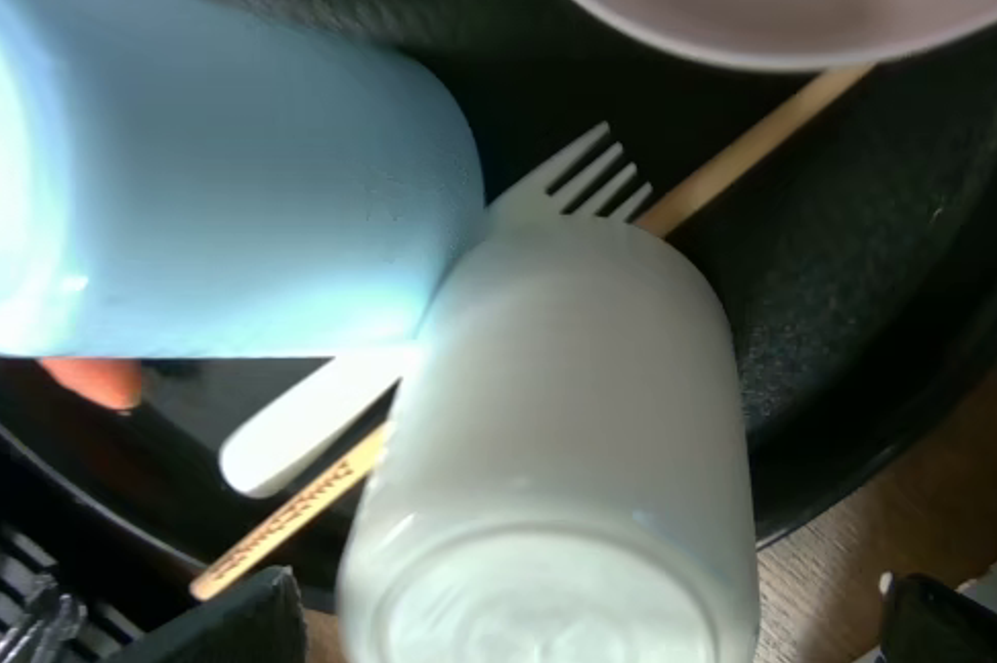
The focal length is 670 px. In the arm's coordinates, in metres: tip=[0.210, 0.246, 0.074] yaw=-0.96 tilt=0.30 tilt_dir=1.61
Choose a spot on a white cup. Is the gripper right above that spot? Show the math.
White cup: at (561, 467)
Spot straight below the gripper: (592, 606)
Error right in the image: about -0.003 m
Error up in the image: about 0.024 m
Image right, in the arm's axes = (cos(yaw), sin(yaw)) = (cos(-0.96), sin(-0.96)) = (0.574, -0.819)
Image up, in the arm's axes = (-sin(yaw), cos(yaw)) = (0.819, 0.574)
Move = error right * image right + error up * image up = -0.003 * (0.574, -0.819) + 0.024 * (0.819, 0.574) = (0.018, 0.016) m
Goal = tip + move = (0.210, 0.246) + (0.018, 0.016) = (0.228, 0.262) m
Length of the move = sqrt(0.018^2 + 0.016^2) = 0.024 m
Lined up (within 0.02 m)? 0.024 >= 0.02, so no
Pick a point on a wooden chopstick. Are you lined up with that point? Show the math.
Wooden chopstick: at (764, 138)
Spot straight below the gripper: (592, 606)
Error right in the image: about 0.017 m
Error up in the image: about 0.068 m
Image right, in the arm's axes = (cos(yaw), sin(yaw)) = (cos(-0.96), sin(-0.96)) = (0.574, -0.819)
Image up, in the arm's axes = (-sin(yaw), cos(yaw)) = (0.819, 0.574)
Move = error right * image right + error up * image up = 0.017 * (0.574, -0.819) + 0.068 * (0.819, 0.574) = (0.065, 0.025) m
Goal = tip + move = (0.210, 0.246) + (0.065, 0.025) = (0.275, 0.271) m
Length of the move = sqrt(0.065^2 + 0.025^2) = 0.070 m
Lined up (within 0.02 m)? 0.070 >= 0.02, so no
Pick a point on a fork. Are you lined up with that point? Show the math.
Fork: at (355, 406)
Spot straight below the gripper: (592, 606)
Error right in the image: about -0.091 m
Error up in the image: about -0.004 m
Image right, in the arm's axes = (cos(yaw), sin(yaw)) = (cos(-0.96), sin(-0.96)) = (0.574, -0.819)
Image up, in the arm's axes = (-sin(yaw), cos(yaw)) = (0.819, 0.574)
Move = error right * image right + error up * image up = -0.091 * (0.574, -0.819) + (-0.004) * (0.819, 0.574) = (-0.056, 0.072) m
Goal = tip + move = (0.210, 0.246) + (-0.056, 0.072) = (0.154, 0.318) m
Length of the move = sqrt((-0.056)^2 + 0.072^2) = 0.091 m
Lined up (within 0.02 m)? 0.091 >= 0.02, so no
